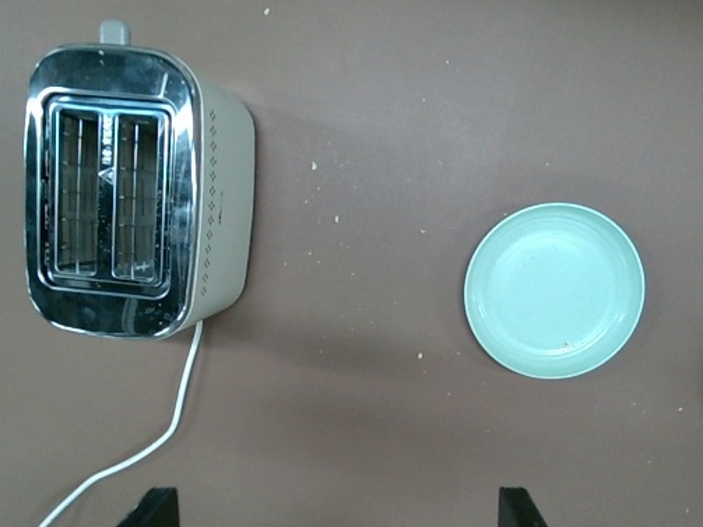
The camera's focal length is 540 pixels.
**For the surface at 527,523 and the surface at 295,234, whose distance to the camera is larger?**
Looks like the surface at 295,234.

**Let me check the distance from the surface at 611,78 to the surface at 531,354. I need it in mm. A rough figure will do.**
Roughly 316 millimeters.

**Find the distance between the surface at 531,354 and the camera. I need it in mm. A rough figure will do.**
Its depth is about 611 millimeters.

**Distance of the surface at 39,52 relative to the surface at 295,234 in mm? A rough figure will do.**
363 millimeters

**What distance is the surface at 39,52 from the camera at in mm? A rough figure will do.**
654 millimeters or so.

**Using depth, how far is the surface at 474,390 from the surface at 250,172 in mm? A rough figure will do.**
My estimate is 360 millimeters.

